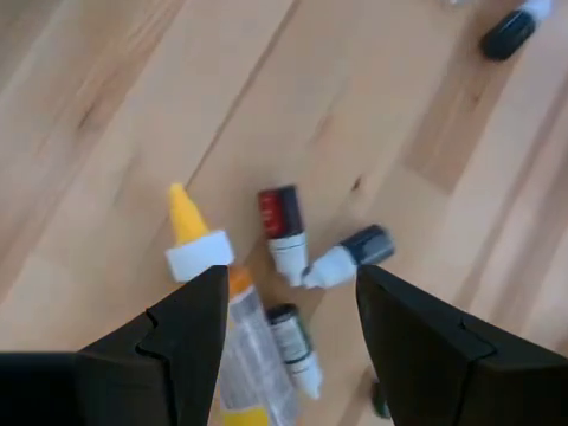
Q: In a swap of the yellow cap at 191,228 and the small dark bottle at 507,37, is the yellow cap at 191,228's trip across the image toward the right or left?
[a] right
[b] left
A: a
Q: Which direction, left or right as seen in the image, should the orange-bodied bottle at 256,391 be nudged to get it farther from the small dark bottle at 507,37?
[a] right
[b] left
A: b
